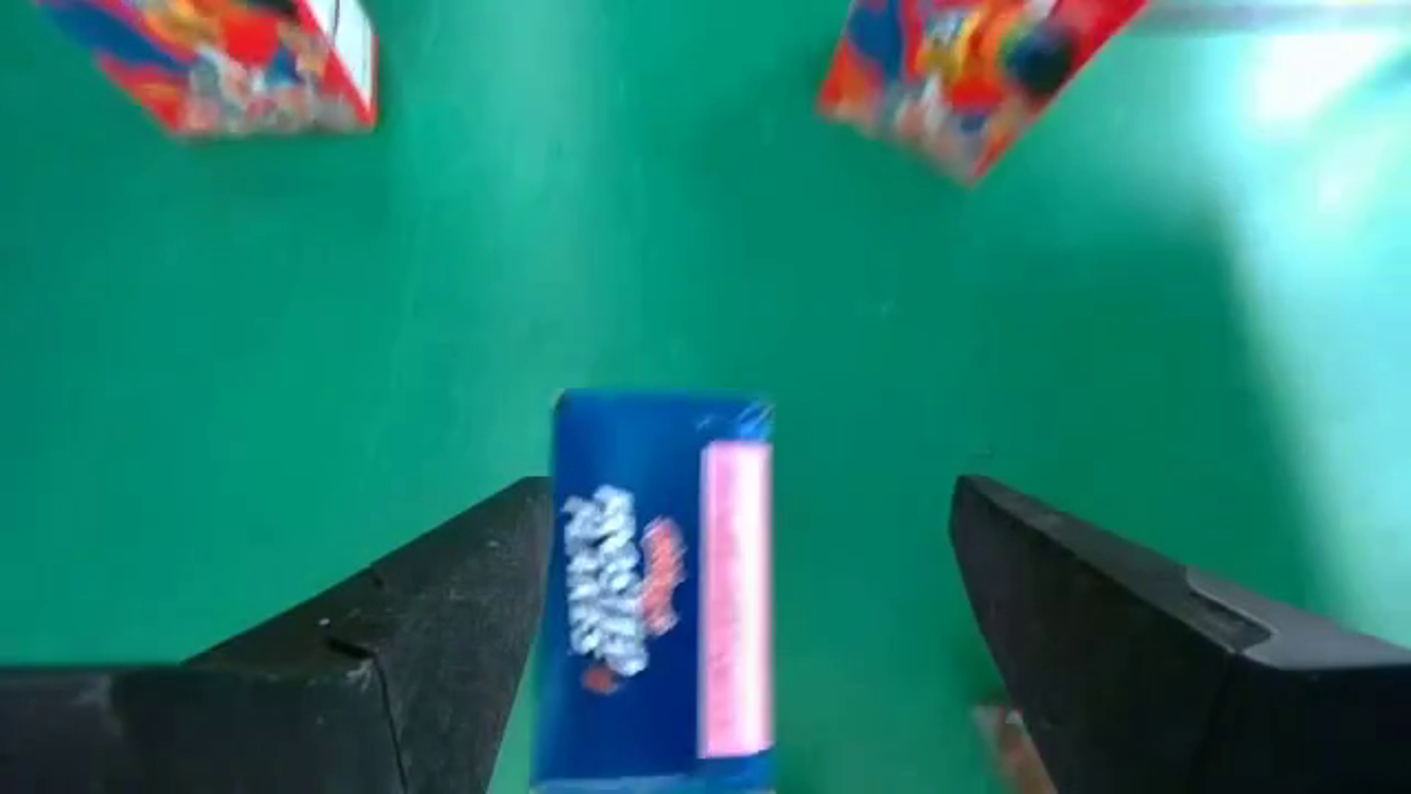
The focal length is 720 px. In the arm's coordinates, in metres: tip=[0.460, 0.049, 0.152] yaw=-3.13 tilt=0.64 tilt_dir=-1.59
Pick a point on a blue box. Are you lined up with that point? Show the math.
Blue box: pixel (664, 583)
Spot straight below the gripper: (754, 528)
Gap right in the image ~ -0.016 m
Gap up in the image ~ -0.010 m
Image right, in the arm's axes = (cos(yaw), sin(yaw)) = (cos(-3.13), sin(-3.13)) = (-1.000, -0.012)
Image up, in the arm's axes = (-sin(yaw), cos(yaw)) = (0.012, -1.000)
Move = gap right * image right + gap up * image up = -0.016 * (-1.000, -0.012) + (-0.010) * (0.012, -1.000) = (0.016, 0.010) m
Goal = tip + move = (0.460, 0.049) + (0.016, 0.010) = (0.476, 0.059) m
Length of the move = sqrt(0.016**2 + 0.010**2) = 0.019 m
Lined up (within 0.02 m)? 0.019 < 0.02, so yes
